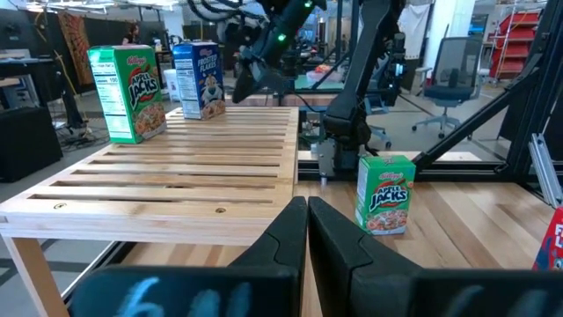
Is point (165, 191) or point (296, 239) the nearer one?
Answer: Point (296, 239).
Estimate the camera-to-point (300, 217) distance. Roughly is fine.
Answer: Around 0.08 metres.
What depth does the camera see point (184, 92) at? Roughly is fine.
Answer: Around 0.47 metres.
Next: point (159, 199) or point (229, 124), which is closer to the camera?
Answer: Point (159, 199).
